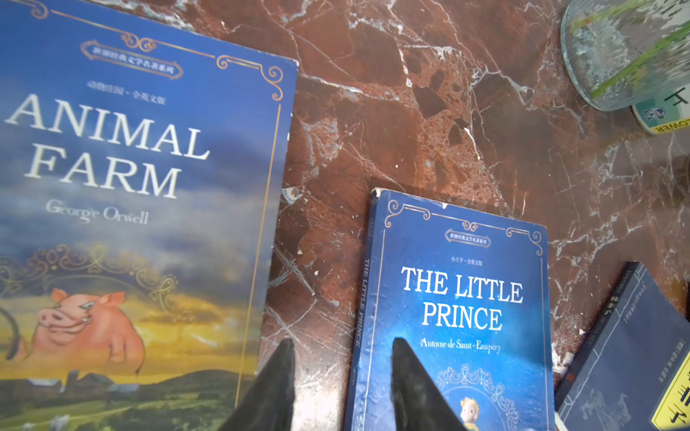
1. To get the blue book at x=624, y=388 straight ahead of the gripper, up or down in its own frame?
Shift down.
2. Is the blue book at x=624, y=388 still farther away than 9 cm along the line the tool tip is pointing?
No
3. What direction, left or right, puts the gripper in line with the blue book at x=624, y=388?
Right for the blue book at x=624, y=388.
